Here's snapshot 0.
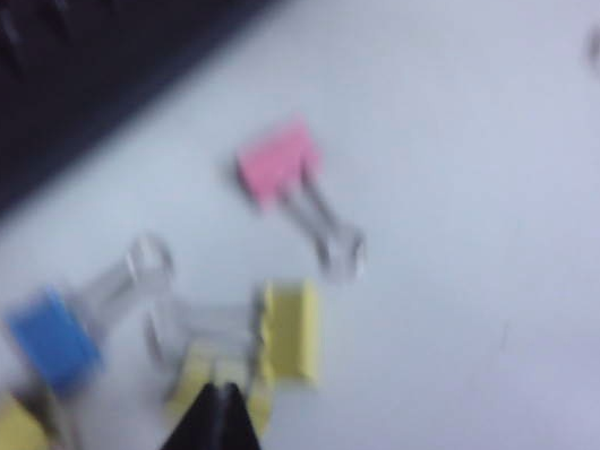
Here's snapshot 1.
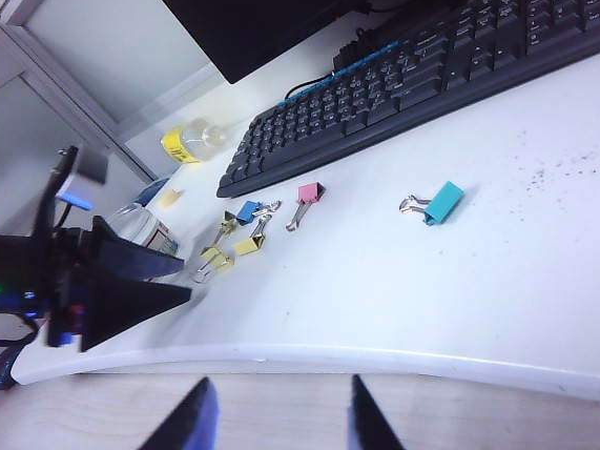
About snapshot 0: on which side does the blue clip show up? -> Left
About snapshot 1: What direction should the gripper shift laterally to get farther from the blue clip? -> Left
